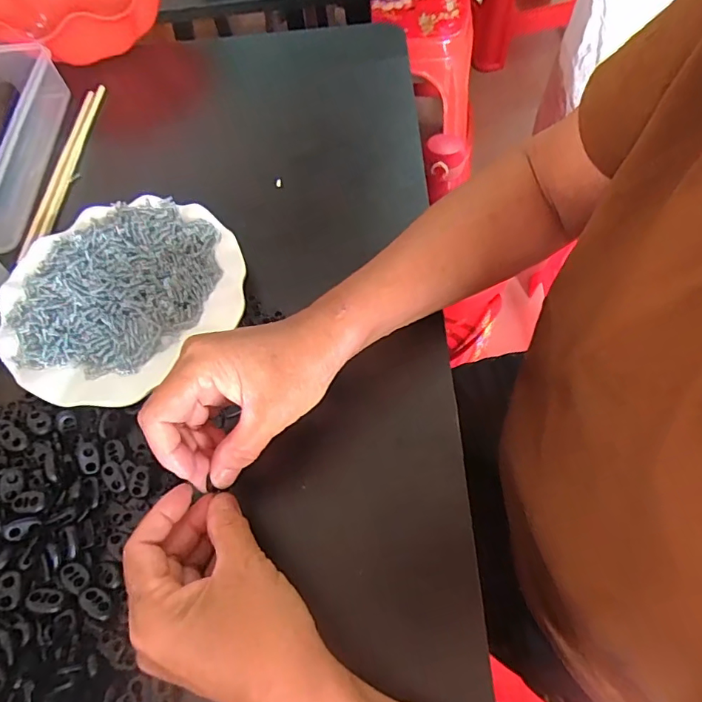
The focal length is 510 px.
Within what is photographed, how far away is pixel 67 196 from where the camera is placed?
50.4 cm

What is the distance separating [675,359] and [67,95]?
628 millimetres

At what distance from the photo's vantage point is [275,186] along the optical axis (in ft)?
1.530

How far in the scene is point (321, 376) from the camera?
29.8 centimetres

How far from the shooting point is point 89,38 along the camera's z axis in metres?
0.541

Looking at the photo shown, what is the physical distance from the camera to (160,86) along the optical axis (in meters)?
0.577

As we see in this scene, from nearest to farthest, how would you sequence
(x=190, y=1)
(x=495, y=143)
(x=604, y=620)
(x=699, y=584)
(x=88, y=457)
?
(x=699, y=584)
(x=604, y=620)
(x=88, y=457)
(x=190, y=1)
(x=495, y=143)

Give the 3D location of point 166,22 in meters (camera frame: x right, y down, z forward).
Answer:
(-0.232, -0.415, 0.656)

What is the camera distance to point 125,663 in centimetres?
28.4

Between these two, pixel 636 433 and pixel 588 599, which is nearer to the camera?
pixel 636 433

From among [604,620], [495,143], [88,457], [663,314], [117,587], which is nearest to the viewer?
[663,314]

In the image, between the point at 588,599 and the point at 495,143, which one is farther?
the point at 495,143

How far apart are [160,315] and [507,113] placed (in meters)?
1.790

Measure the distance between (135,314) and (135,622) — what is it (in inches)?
9.22

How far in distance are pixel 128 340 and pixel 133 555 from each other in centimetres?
18.4

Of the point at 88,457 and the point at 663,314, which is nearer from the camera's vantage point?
the point at 663,314

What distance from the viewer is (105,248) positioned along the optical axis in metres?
0.408

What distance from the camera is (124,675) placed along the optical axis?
0.925 feet

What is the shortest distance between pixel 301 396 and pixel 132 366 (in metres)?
0.156

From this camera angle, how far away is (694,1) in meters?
0.249

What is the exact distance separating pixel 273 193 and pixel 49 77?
0.284 m

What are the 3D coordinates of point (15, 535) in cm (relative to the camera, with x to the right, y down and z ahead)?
(-20.0, 11.0, 30.8)

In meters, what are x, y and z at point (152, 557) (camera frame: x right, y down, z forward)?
(-0.099, 0.104, 0.257)
